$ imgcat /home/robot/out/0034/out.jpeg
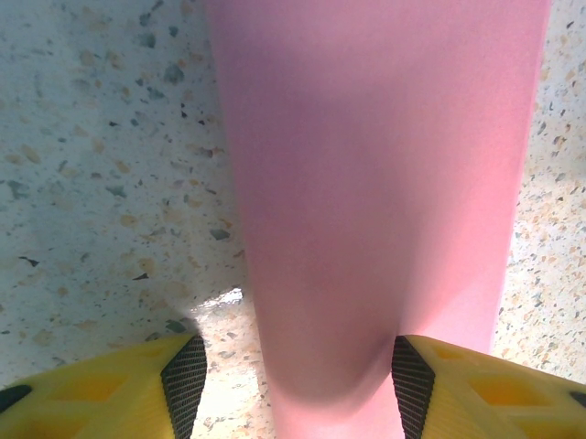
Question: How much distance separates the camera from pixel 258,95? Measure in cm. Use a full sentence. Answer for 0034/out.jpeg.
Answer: Pixel 258,95 appears at a camera distance of 7.3 centimetres.

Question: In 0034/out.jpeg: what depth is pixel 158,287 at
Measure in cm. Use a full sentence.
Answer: Relative to the camera, pixel 158,287 sits at a depth of 8.2 centimetres.

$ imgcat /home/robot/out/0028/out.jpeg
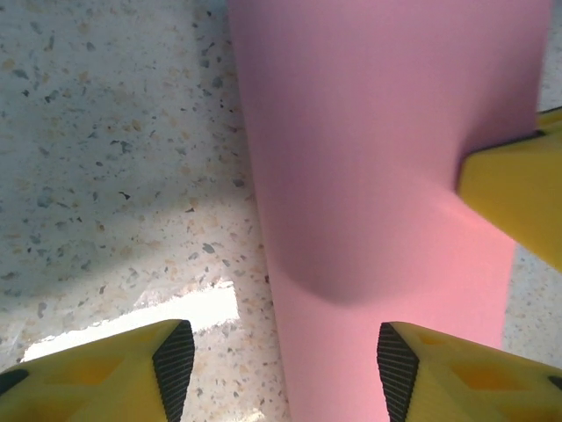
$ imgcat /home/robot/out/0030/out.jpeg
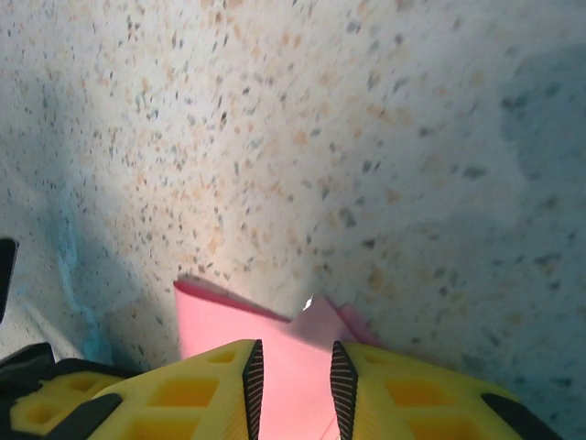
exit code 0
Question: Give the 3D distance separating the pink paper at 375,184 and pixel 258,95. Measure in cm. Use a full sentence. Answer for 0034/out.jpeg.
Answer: The straight-line distance between the pink paper at 375,184 and pixel 258,95 is 3.6 centimetres.

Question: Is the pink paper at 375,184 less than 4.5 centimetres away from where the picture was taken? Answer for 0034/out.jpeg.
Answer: No

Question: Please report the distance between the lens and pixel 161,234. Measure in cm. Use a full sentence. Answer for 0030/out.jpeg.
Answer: From the lens, pixel 161,234 is about 12.9 centimetres away.

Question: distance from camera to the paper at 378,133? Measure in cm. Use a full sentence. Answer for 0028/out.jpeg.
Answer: The paper at 378,133 lies at roughly 8.8 centimetres from the camera.

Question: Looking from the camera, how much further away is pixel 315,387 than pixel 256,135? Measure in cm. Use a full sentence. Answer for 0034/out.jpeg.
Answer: The camera's distance to pixel 315,387 is greater than its distance to pixel 256,135 by 3.2 centimetres.

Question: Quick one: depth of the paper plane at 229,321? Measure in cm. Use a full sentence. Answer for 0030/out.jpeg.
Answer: The paper plane at 229,321 appears at a camera distance of 11.6 centimetres.

